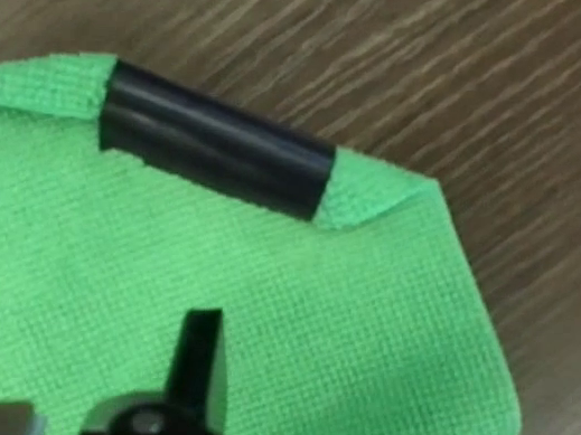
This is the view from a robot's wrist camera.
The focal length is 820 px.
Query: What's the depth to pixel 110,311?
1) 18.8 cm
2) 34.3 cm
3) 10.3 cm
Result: 1) 18.8 cm
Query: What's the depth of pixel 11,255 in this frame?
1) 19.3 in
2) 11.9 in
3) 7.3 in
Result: 3) 7.3 in
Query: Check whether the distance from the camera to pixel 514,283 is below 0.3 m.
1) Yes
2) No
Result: 1) Yes
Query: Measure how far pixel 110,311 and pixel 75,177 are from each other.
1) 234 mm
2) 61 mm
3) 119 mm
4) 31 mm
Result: 4) 31 mm
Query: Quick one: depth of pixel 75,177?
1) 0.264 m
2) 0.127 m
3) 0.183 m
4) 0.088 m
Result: 3) 0.183 m
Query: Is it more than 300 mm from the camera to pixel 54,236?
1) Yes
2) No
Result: 2) No
